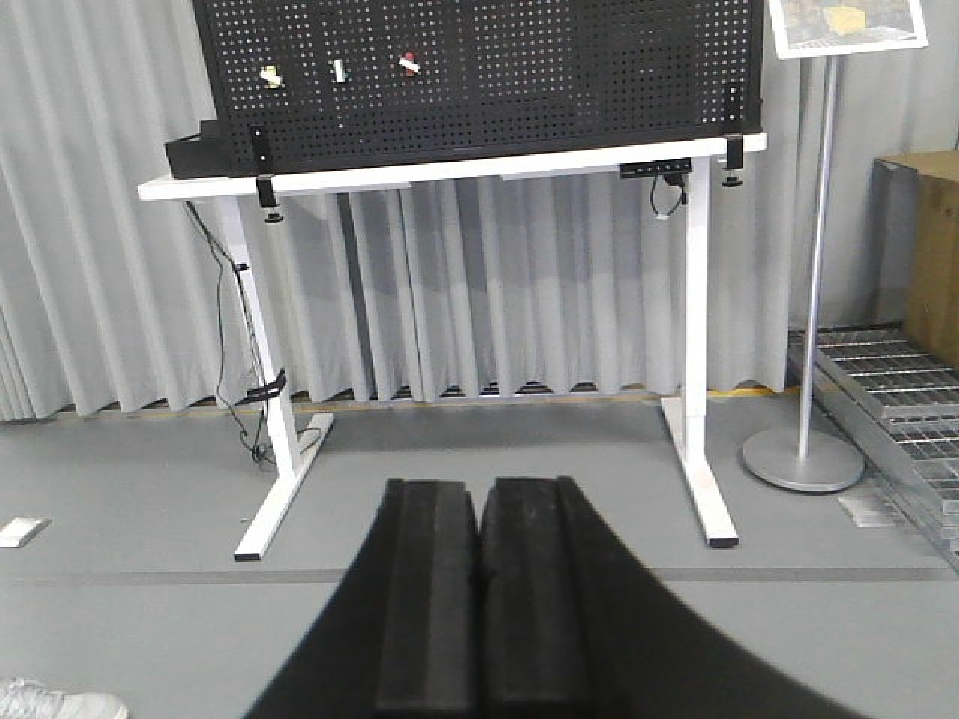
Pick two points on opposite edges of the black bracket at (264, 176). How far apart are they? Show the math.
True size ≈ 17.7 cm
Endpoints: (256, 127), (273, 223)
Size in pixels = √((273 - 256)² + (223 - 127)²) = 97 px
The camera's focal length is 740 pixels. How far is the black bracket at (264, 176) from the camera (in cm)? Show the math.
Distance = focal length · true size / size in pixels = 740 · 17.7 / 97 = 135.0 cm
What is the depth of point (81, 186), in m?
2.171
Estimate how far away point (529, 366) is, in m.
2.292
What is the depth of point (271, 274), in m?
2.227
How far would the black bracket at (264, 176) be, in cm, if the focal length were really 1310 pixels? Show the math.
Distance = focal length · true size / size in pixels = 1310 · 17.7 / 97 = 239.0 cm
